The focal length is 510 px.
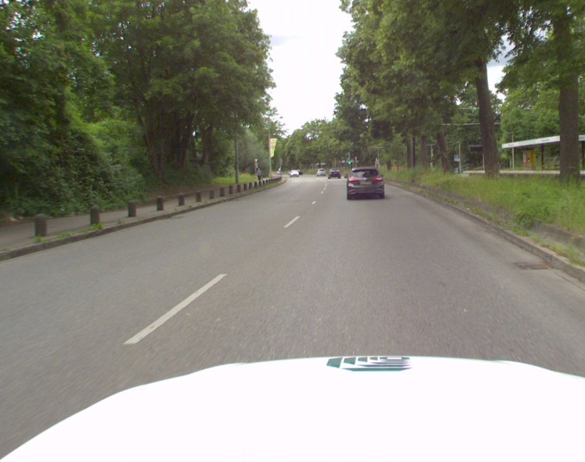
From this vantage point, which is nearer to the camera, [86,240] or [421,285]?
[421,285]

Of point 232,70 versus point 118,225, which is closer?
point 118,225

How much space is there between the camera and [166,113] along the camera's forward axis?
31.5 m

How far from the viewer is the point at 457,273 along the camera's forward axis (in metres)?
7.12

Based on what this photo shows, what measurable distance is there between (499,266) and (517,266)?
28cm

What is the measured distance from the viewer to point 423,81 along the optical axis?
16.8 metres

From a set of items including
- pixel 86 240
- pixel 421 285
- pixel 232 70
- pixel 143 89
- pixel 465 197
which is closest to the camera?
pixel 421 285

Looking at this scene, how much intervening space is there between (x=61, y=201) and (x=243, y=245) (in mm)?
11118

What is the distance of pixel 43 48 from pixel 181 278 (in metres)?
11.2

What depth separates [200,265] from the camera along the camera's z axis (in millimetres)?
8709

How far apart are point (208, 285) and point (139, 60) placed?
26.6 meters

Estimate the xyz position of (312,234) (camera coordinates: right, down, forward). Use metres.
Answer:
(0.54, 0.06, 11.83)

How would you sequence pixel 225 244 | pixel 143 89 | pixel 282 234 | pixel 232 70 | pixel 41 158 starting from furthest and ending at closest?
pixel 143 89, pixel 232 70, pixel 41 158, pixel 282 234, pixel 225 244

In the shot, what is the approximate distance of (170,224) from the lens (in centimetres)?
1668

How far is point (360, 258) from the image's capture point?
8551 millimetres

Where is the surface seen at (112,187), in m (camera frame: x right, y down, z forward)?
(-7.20, -1.88, 22.09)

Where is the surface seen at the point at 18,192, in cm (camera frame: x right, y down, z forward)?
(-908, -141, 1867)

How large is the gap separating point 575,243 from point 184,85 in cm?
2897

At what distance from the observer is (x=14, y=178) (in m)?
18.7

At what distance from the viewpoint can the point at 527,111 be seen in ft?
214

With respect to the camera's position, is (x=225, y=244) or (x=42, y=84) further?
(x=42, y=84)

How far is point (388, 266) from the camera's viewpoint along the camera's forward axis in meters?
7.78

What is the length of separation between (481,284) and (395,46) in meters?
7.34
